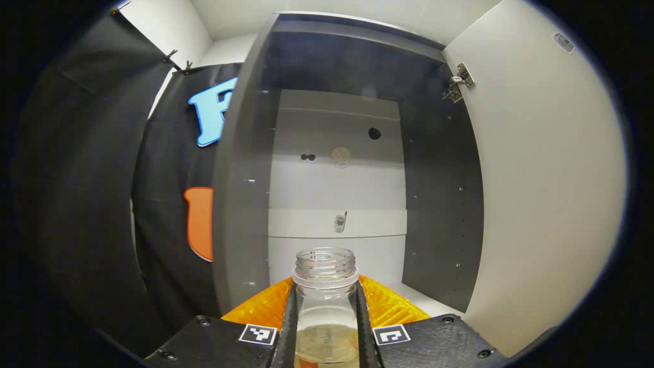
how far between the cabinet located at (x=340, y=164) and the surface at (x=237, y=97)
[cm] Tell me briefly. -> Estimated: 32.0 cm.
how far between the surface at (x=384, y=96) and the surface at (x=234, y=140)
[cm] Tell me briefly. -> Estimated: 46.7 cm.
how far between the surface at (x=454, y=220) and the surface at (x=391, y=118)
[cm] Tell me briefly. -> Estimated: 35.5 cm.
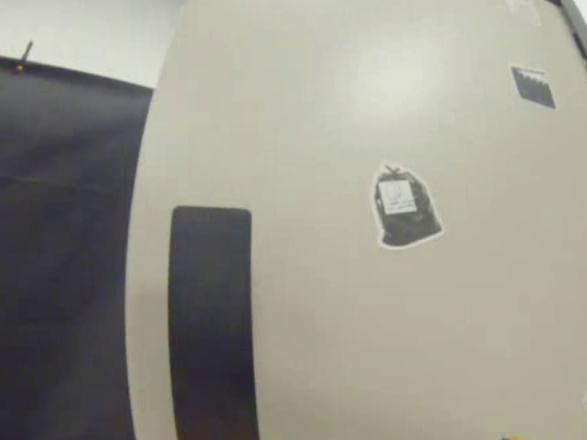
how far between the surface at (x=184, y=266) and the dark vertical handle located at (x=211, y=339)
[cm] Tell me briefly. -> Estimated: 3.8 cm.
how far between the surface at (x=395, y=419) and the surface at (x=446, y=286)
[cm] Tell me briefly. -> Estimated: 8.5 cm.
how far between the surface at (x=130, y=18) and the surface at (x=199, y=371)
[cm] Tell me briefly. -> Estimated: 219.4 cm.
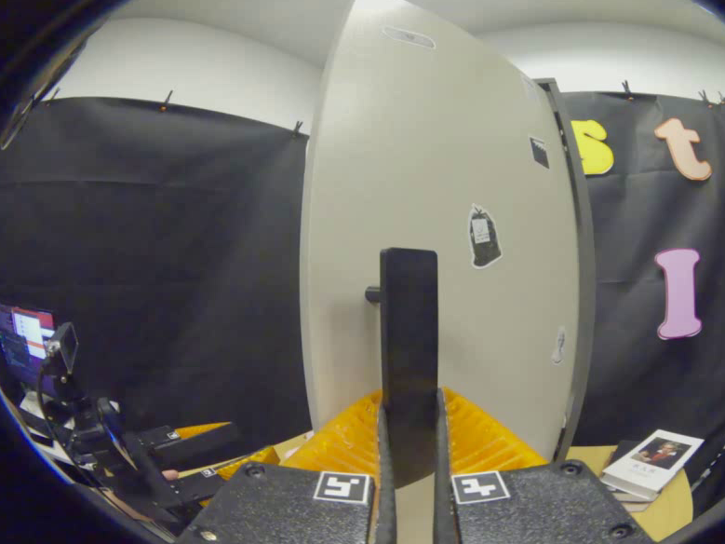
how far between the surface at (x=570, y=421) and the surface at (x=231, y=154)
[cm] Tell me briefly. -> Estimated: 147.1 cm.
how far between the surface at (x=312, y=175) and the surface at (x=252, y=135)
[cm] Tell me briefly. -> Estimated: 141.1 cm.
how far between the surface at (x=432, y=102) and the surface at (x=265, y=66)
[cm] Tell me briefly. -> Estimated: 215.5 cm.
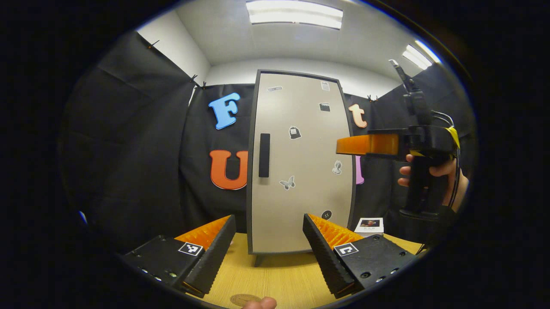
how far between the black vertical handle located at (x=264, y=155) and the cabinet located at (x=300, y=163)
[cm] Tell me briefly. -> Estimated: 12.0 cm.
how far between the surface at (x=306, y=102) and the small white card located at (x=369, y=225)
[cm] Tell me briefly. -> Estimated: 80.1 cm.
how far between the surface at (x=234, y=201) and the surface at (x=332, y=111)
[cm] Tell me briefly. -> Estimated: 80.0 cm.
